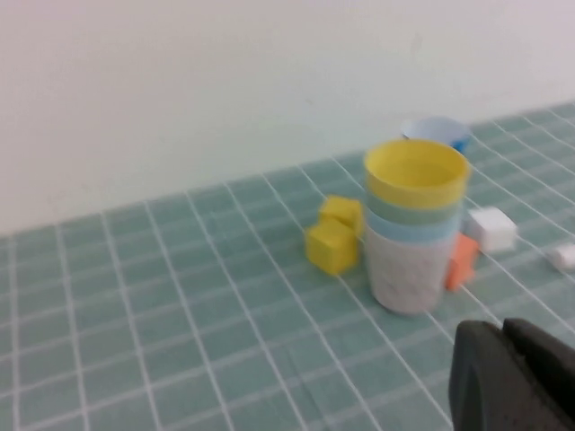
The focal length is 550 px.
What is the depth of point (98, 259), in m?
0.561
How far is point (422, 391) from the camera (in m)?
0.411
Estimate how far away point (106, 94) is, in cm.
57.1
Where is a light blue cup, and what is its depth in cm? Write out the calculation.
Pixel: (416, 233)
Endpoints: (368, 225), (459, 227)
Size in the image = √((459 - 368)² + (227 - 225)²) = 91 px
Actual size ≈ 6.9 cm
Distance from the camera = focal length · actual size / size in the image = 550 · 6.9 / 91 = 41.7 cm
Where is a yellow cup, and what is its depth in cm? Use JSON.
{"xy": [420, 174], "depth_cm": 45.2}
